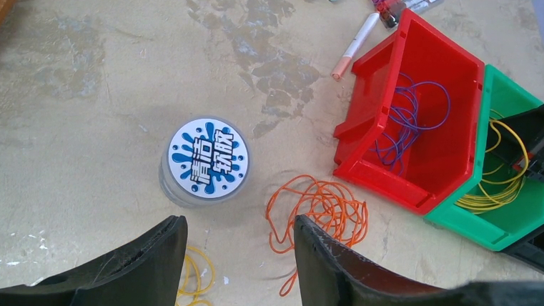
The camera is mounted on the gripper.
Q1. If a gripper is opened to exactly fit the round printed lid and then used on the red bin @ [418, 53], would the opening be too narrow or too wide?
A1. Too narrow

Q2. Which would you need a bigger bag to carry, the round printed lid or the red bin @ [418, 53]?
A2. The red bin

